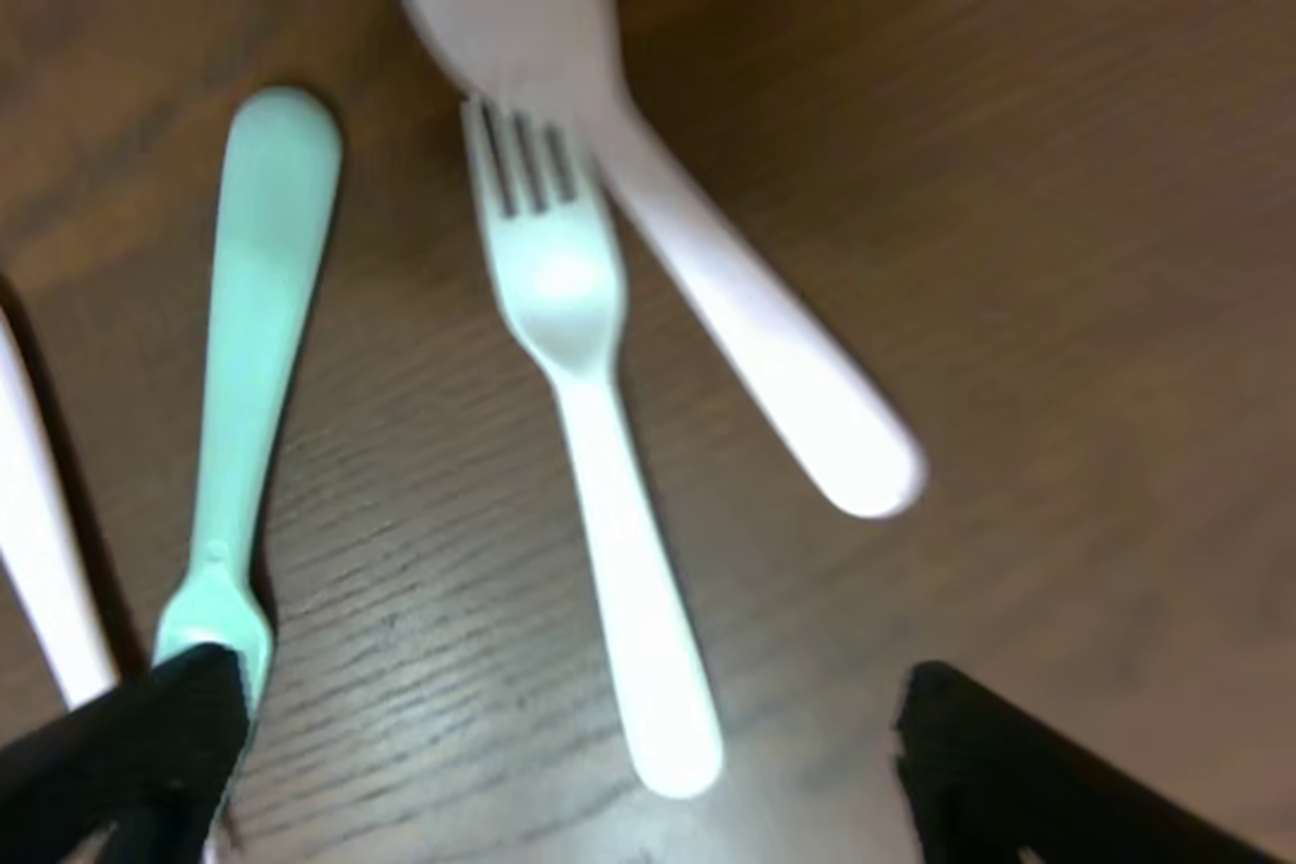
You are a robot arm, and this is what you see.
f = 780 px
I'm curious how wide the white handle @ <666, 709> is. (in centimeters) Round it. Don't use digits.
Two centimetres.
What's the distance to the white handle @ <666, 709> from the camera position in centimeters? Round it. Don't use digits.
Nineteen centimetres.
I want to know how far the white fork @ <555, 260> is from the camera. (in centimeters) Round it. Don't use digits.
Sixteen centimetres.
